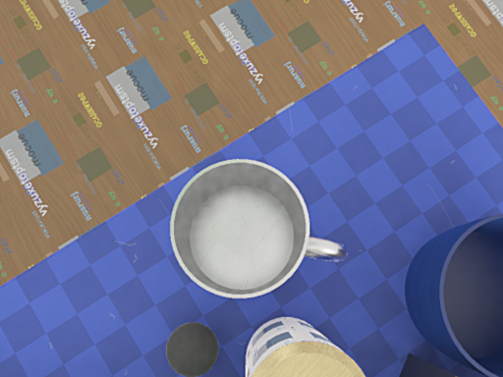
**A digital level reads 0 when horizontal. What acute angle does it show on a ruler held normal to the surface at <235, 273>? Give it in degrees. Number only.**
90

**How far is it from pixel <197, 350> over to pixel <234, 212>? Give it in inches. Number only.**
3.7

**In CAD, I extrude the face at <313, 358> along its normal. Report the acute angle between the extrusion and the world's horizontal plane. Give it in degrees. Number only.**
90

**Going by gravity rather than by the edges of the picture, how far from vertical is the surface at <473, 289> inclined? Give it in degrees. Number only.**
90

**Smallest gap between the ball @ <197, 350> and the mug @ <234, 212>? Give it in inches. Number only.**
1.0

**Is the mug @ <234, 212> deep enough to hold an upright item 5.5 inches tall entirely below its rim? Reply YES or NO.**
NO

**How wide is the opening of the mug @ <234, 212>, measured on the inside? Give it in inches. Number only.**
2.9

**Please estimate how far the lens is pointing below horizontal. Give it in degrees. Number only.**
80

